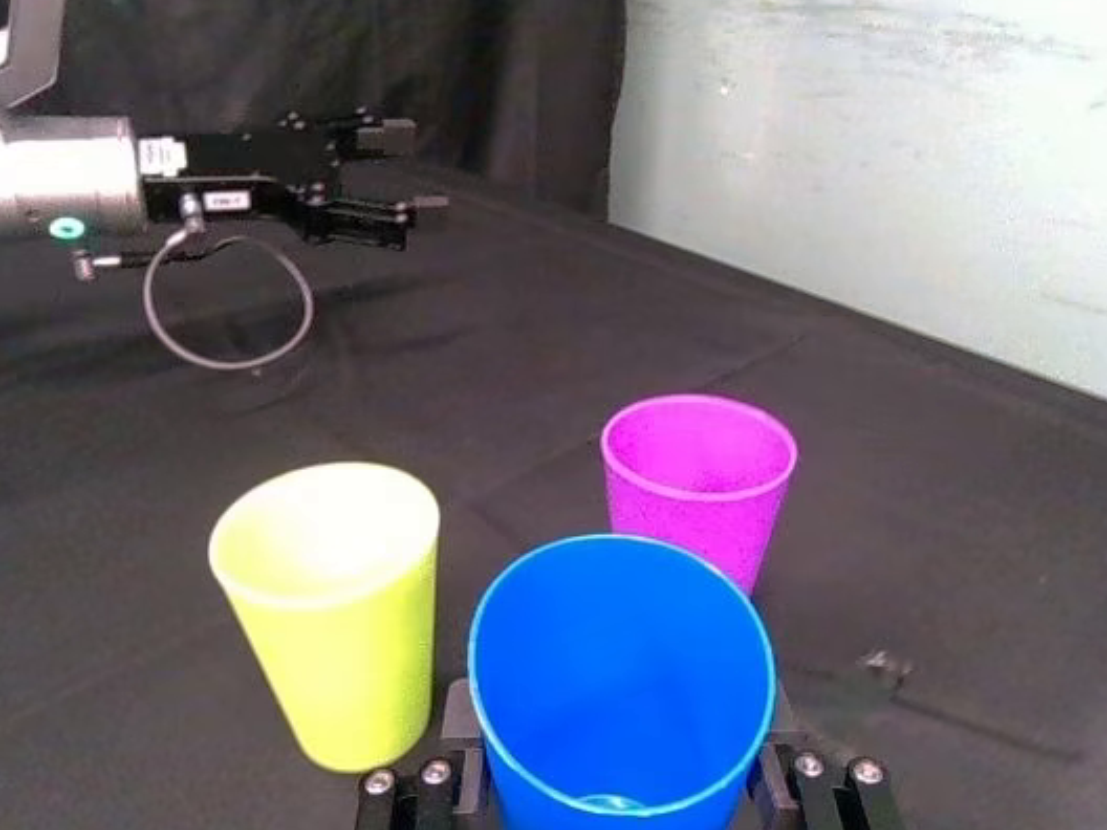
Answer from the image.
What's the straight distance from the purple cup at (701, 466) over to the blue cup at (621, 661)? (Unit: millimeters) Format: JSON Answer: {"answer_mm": 139}
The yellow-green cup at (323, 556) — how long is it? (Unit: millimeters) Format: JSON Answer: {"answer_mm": 94}
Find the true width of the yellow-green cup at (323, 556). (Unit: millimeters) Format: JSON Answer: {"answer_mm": 53}
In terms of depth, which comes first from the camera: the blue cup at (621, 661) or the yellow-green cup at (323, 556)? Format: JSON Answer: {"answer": "blue cup"}
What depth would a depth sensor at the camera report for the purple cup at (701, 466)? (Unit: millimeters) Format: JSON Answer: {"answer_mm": 312}
